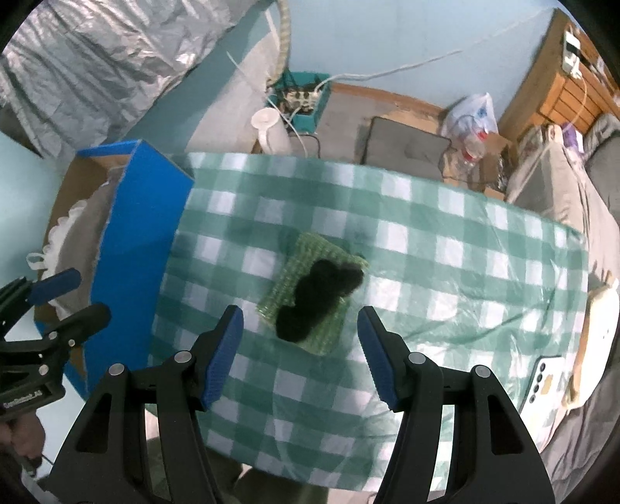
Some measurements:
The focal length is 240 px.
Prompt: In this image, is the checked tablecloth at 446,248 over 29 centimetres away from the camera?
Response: No.

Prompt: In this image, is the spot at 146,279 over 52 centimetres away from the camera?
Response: No.

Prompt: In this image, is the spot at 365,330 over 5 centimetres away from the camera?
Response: Yes.

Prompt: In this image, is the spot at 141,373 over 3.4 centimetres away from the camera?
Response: Yes.

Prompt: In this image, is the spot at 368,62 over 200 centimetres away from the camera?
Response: No.

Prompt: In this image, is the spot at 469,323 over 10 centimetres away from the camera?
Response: Yes.

